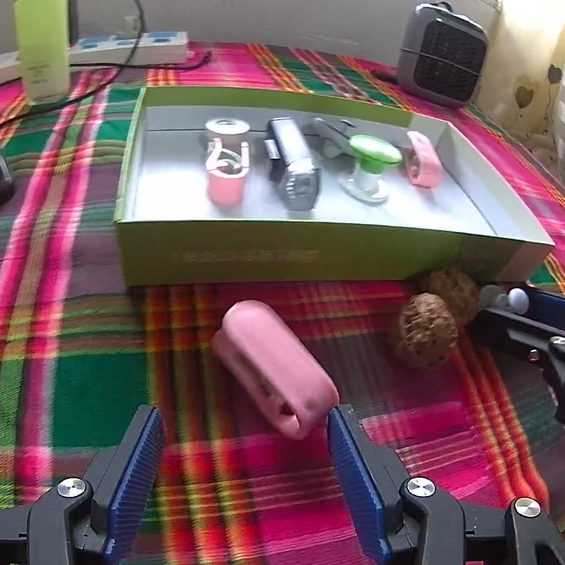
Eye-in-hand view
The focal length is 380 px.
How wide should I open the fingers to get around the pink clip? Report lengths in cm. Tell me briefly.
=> Roughly 2.5 centimeters.
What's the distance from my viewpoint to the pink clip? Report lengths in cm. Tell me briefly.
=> I'd estimate 11.7 centimeters.
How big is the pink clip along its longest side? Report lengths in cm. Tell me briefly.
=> Maybe 4.8 centimeters.
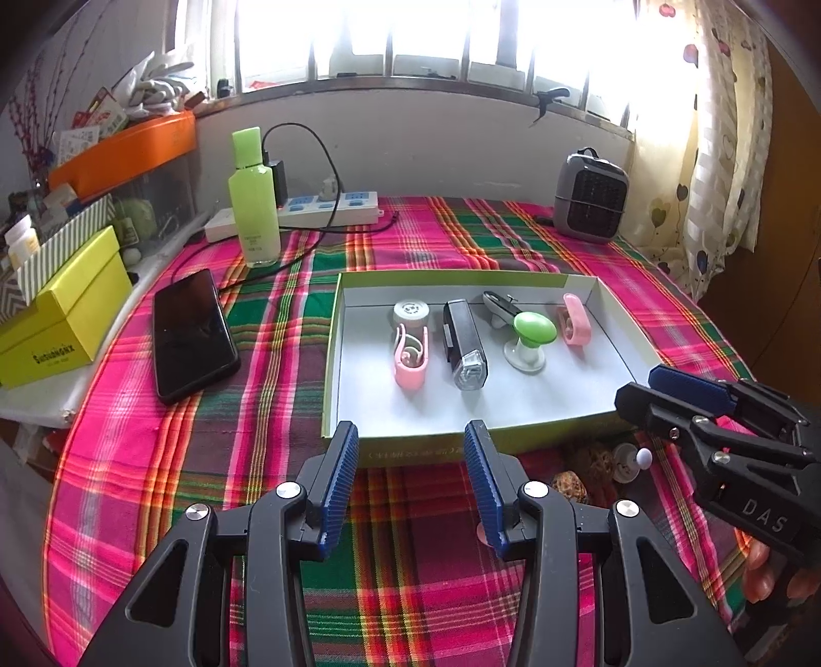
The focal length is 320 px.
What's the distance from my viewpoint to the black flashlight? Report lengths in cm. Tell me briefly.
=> I'd estimate 20.0 centimeters.
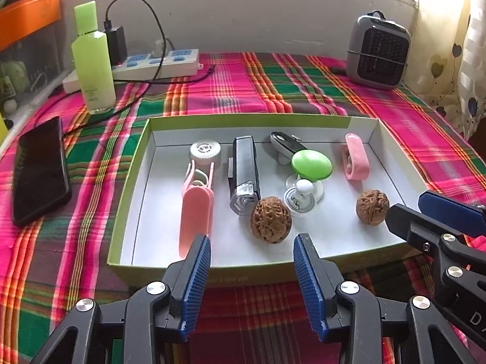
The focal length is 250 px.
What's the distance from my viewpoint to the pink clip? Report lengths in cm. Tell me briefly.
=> I'd estimate 14.8 centimeters.
